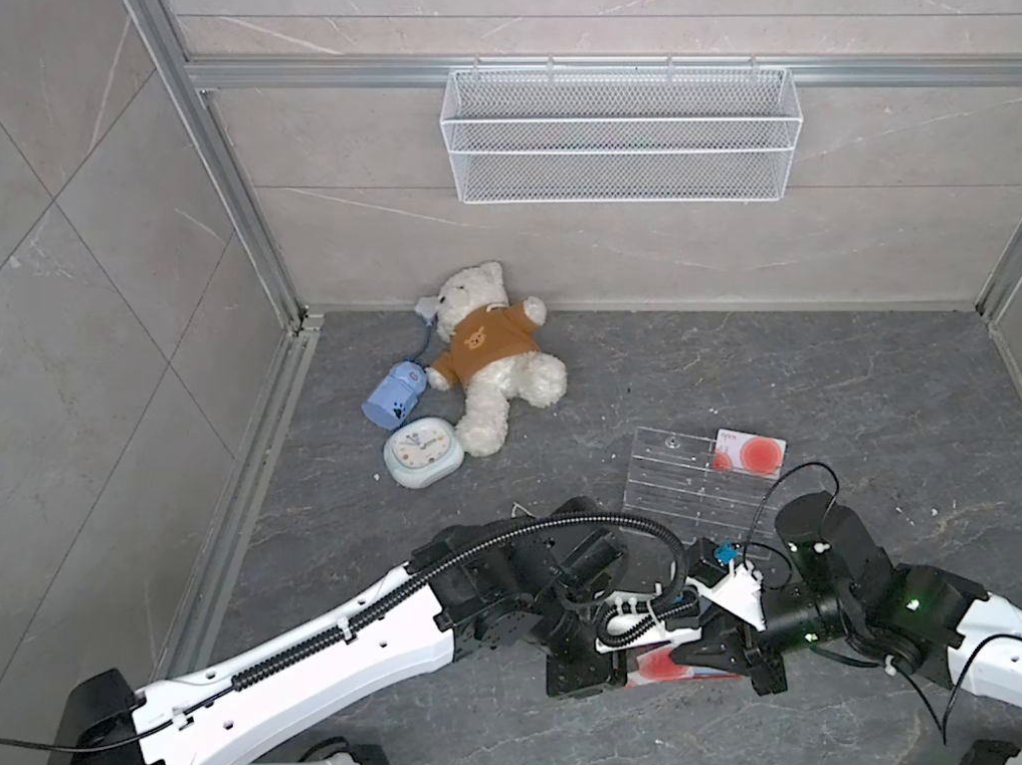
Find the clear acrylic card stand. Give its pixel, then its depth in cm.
(672, 469), 96.9 cm
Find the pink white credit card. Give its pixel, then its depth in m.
(734, 451), 0.944 m
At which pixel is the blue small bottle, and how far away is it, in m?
(391, 403), 1.046 m
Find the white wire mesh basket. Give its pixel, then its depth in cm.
(542, 144), 90.1 cm
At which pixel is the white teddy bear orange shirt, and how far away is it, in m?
(488, 355), 1.067 m
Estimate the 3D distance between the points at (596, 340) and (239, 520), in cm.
58.1
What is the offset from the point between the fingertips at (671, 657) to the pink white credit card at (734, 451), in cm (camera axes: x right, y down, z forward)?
10.0, -17.6, 23.1
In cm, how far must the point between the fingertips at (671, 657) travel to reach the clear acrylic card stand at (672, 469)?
29.8
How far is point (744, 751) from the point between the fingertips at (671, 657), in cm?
18.6
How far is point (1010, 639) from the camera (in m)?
0.51
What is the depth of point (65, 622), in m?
0.76
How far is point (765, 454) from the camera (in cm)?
93.2
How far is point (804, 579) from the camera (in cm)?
63.9
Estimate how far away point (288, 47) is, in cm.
92.3
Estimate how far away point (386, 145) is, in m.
1.03
